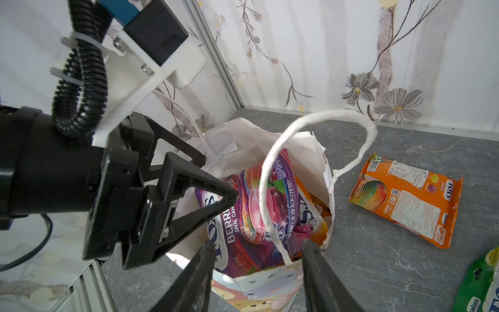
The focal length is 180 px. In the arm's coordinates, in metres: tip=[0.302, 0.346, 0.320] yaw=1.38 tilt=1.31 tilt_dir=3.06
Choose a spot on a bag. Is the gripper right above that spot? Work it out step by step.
Bag: at (236, 144)
Spot straight below the gripper: (286, 281)
Offset right in the picture ≈ -0.062 m
Offset up in the picture ≈ 0.189 m
Picture right, in the arm's axes = (cos(yaw), sin(yaw)) = (cos(1.38), sin(1.38)) = (0.190, 0.982)
Picture up, in the arm's axes = (-sin(yaw), cos(yaw)) = (-0.982, 0.190)
Move = offset right × picture right + offset up × picture up = -0.062 × (0.190, 0.982) + 0.189 × (-0.982, 0.190) = (-0.197, -0.025) m
Goal = tip + move = (0.302, 0.346) + (-0.197, -0.025) = (0.105, 0.321) m
Length of the move = √((-0.197)² + (-0.025)²) = 0.199 m
Lined up (within 0.02 m)? 0.199 ≥ 0.02, so no
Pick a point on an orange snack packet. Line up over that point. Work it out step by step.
Orange snack packet: at (413, 196)
Spot straight below the gripper: (286, 281)
Offset right in the picture ≈ 0.208 m
Offset up in the picture ≈ 0.147 m
Picture right, in the arm's axes = (cos(yaw), sin(yaw)) = (cos(1.38), sin(1.38)) = (0.190, 0.982)
Picture up, in the arm's axes = (-sin(yaw), cos(yaw)) = (-0.982, 0.190)
Move = offset right × picture right + offset up × picture up = 0.208 × (0.190, 0.982) + 0.147 × (-0.982, 0.190) = (-0.105, 0.232) m
Goal = tip + move = (0.302, 0.346) + (-0.105, 0.232) = (0.197, 0.578) m
Length of the move = √((-0.105)² + 0.232²) = 0.255 m
Lined up before the move (within 0.02 m)? 0.255 ≥ 0.02, so no
